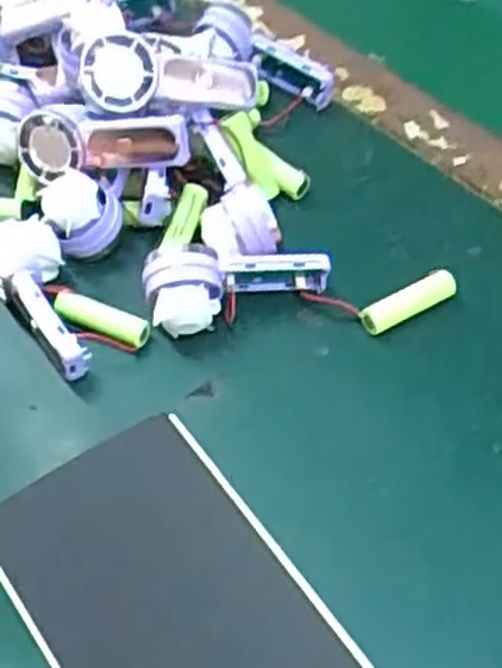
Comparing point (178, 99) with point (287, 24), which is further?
point (287, 24)

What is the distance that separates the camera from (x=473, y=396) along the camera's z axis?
0.428m

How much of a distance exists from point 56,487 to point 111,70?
22.7cm

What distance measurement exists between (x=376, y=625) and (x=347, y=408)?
108 mm

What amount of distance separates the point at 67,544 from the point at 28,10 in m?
0.350

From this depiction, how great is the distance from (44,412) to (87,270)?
0.310ft

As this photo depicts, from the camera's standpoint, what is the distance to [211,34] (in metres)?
0.541

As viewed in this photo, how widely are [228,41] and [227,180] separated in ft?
0.381

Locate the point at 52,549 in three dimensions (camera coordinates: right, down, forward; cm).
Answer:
(-8.7, 9.5, 37.4)

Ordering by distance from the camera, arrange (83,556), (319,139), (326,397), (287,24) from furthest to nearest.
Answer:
1. (287,24)
2. (319,139)
3. (326,397)
4. (83,556)

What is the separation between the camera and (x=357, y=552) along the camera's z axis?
15.09 inches

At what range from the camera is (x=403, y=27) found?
2.655 feet

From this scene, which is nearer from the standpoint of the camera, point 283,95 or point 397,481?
point 397,481

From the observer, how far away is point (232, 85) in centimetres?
48.3

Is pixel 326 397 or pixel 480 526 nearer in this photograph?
pixel 480 526

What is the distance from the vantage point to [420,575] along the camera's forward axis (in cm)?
37.7

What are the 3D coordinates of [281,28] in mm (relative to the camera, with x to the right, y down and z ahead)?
(19, -199, 600)

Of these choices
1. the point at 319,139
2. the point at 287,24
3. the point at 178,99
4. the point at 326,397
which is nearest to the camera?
the point at 326,397

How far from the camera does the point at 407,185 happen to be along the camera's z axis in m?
0.512

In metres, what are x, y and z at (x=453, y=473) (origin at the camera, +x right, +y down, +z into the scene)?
(0.094, 0.065, 0.406)

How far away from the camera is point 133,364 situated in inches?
17.62

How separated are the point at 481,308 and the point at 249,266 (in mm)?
122

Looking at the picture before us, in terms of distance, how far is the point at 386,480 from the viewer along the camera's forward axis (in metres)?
0.405
